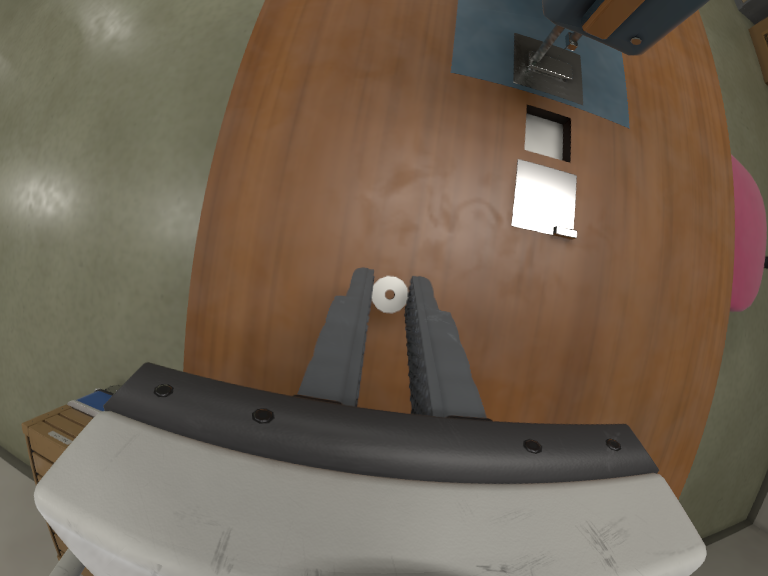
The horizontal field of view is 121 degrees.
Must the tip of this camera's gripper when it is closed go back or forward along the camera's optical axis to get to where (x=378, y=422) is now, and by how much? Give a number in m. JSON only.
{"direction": "back", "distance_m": 0.135}

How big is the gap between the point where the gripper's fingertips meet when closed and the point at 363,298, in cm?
4.7

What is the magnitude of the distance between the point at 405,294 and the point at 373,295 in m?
0.02

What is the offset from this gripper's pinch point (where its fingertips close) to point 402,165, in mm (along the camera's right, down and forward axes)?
(11, -94, 55)

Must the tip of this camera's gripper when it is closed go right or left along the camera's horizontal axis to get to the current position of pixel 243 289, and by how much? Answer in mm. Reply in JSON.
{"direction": "left", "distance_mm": 110}

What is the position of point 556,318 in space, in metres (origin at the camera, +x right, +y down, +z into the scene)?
(0.139, 0.025, 0.269)

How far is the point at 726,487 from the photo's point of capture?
1.09m

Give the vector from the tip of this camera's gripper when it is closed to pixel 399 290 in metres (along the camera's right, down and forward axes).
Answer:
(0.005, -0.001, -0.003)

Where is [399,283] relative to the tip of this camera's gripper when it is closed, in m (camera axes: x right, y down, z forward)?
(0.005, -0.005, -0.003)

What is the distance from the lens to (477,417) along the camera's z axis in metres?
0.09

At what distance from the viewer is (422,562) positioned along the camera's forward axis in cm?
4.3

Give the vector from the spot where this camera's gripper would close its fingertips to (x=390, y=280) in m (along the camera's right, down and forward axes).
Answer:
(0.000, -0.006, -0.003)

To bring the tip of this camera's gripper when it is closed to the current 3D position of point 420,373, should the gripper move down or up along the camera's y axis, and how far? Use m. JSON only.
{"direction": "down", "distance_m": 0.028}

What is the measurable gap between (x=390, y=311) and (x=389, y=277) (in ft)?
0.06

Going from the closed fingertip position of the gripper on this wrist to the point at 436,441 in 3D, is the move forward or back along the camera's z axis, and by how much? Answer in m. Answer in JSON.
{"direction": "back", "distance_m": 0.138}

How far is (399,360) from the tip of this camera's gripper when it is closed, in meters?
0.08

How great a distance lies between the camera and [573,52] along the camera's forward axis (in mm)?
264

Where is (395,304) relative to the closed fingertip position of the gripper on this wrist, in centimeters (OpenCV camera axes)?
(0.3, 0.7, -0.3)

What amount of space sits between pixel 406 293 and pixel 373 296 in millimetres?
19

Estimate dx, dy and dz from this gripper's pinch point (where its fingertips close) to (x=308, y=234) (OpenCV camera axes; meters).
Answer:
(-0.059, -0.042, 0.054)
